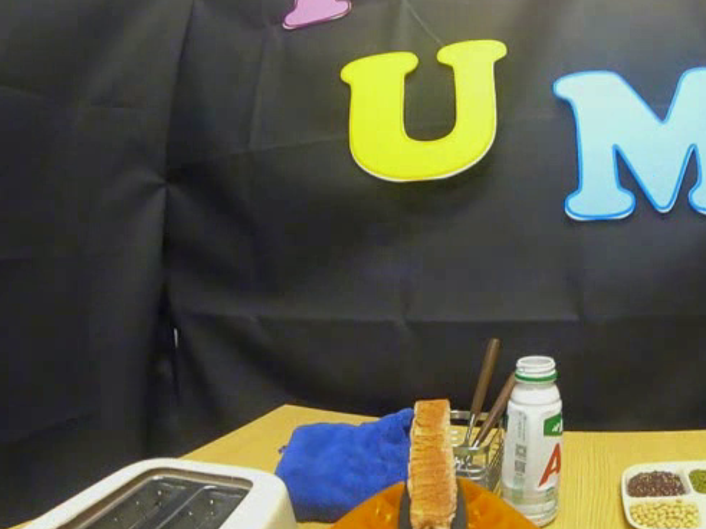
Operator: Estimate how far the blue cloth near (345, 462) lies from the white bottle near (534, 456) in the physical scene. [mm]
Robot: 209
Operator: Roughly how far is point (216, 388) from point (177, 486) in the actual scene in mm?
Robot: 798
Operator: Point (184, 32) from point (480, 89), distance in mm?
Robot: 819
Operator: distance between point (631, 364) and point (249, 131) in mm?
Robot: 907
Operator: Estimate the distance between the camera and the white bottle near (534, 456). [mm]
Robot: 383
Operator: Camera-wise, point (480, 89) or the blue cloth near (345, 462), which is closer?
Robot: blue cloth near (345, 462)
Operator: what is distance of point (216, 388) to the camera
[mm]
Robot: 1017
